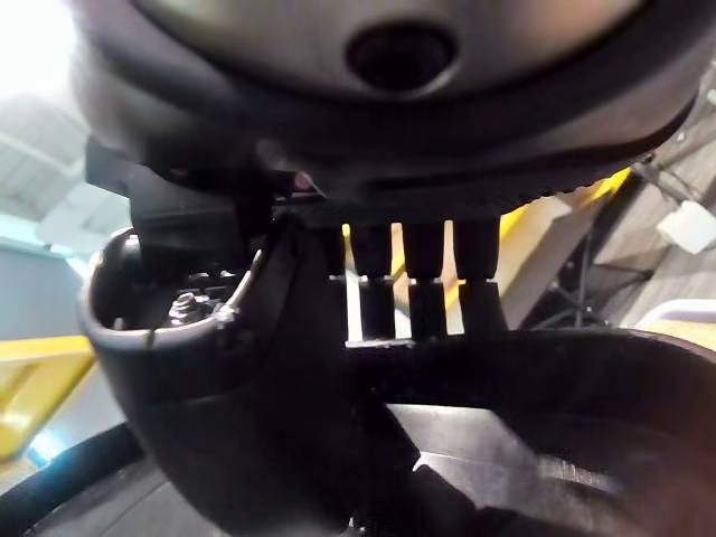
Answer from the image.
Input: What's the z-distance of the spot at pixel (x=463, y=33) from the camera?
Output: It's roughly 42mm from the lens.
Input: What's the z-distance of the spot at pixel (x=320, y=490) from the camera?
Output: It's roughly 70mm from the lens.
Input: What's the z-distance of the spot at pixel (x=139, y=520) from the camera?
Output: It's roughly 158mm from the lens.
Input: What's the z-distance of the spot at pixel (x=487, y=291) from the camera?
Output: It's roughly 114mm from the lens.
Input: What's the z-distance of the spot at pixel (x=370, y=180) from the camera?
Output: It's roughly 61mm from the lens.
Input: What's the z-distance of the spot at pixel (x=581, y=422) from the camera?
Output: It's roughly 106mm from the lens.
